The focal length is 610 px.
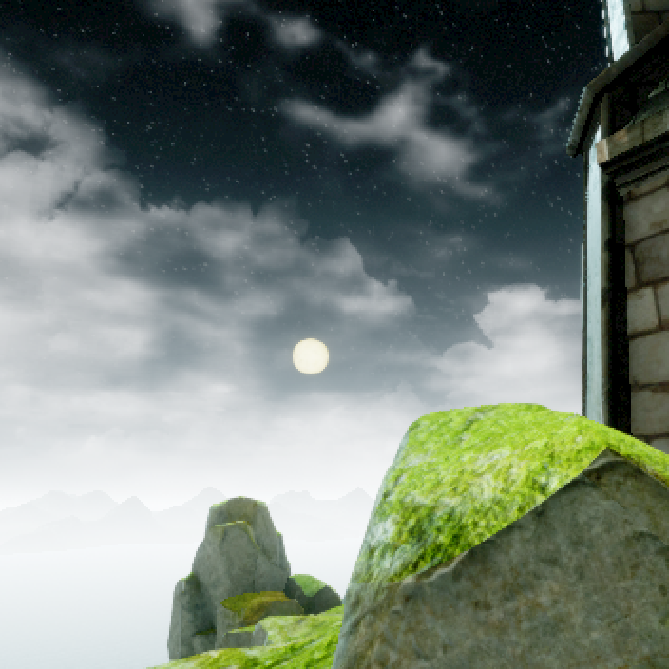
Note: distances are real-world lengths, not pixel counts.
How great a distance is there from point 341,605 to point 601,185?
872 inches

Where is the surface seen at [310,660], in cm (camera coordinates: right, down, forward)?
(-8, 139, 261)

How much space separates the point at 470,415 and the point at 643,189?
9.10 ft

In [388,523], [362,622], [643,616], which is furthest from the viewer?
[388,523]

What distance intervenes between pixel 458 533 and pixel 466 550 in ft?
0.29

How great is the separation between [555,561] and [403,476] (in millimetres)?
805

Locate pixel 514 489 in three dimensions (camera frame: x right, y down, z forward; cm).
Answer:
(55, 47, 176)

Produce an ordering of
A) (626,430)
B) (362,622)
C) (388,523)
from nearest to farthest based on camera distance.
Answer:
(362,622) → (388,523) → (626,430)

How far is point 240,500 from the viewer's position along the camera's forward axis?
25.9 m

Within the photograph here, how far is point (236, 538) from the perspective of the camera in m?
24.1

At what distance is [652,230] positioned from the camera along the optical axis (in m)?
4.17

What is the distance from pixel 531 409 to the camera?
2598 mm

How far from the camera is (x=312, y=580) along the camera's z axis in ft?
77.7

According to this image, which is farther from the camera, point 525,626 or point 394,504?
point 394,504

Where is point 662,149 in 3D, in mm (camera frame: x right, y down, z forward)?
(2372, -1332, 4097)

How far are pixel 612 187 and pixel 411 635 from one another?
397 centimetres

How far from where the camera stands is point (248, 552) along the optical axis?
78.4ft

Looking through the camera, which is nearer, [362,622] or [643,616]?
[643,616]

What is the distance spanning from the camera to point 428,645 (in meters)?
1.54

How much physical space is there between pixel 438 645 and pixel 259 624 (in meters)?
19.0

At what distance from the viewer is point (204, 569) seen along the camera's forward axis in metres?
24.2

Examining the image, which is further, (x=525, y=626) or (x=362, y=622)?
(x=362, y=622)

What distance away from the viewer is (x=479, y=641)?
59.5 inches
